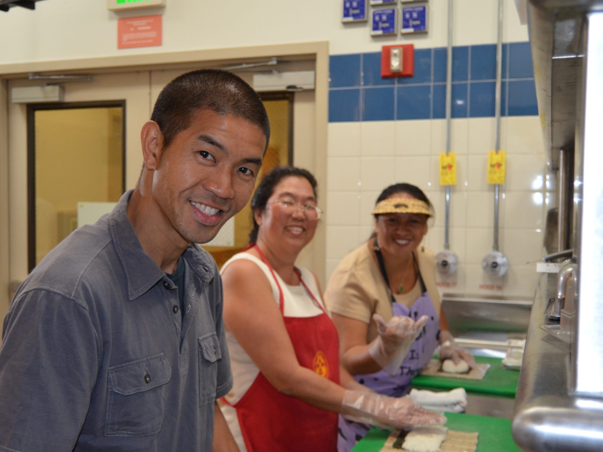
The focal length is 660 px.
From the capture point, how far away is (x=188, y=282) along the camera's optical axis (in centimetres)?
121

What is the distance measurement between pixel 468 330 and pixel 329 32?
5.11ft

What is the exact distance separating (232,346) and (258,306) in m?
0.16

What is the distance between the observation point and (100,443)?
3.21 ft

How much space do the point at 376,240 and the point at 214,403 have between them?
4.35ft

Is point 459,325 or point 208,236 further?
point 459,325

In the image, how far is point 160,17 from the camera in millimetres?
3445

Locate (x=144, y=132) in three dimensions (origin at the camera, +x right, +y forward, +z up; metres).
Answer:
(-0.27, 1.11, 0.16)

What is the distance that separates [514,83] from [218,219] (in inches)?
92.1

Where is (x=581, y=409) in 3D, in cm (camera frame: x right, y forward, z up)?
(18, 44, -12)

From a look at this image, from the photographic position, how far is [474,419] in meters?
1.90

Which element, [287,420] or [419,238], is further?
[419,238]

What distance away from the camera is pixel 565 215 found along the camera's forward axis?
5.57ft

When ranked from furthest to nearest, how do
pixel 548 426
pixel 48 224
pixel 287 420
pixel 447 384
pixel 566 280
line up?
pixel 48 224
pixel 447 384
pixel 287 420
pixel 566 280
pixel 548 426

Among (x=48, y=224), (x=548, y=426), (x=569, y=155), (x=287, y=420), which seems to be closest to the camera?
(x=548, y=426)

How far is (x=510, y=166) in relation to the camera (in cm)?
306

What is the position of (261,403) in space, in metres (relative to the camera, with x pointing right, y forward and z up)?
(-0.11, 1.90, -0.52)

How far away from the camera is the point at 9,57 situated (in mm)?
3691

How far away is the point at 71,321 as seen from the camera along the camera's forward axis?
88cm

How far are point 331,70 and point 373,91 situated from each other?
0.75 feet

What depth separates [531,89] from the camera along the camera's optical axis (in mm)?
3042

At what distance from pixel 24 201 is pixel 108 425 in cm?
316

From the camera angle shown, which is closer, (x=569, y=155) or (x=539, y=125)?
(x=569, y=155)
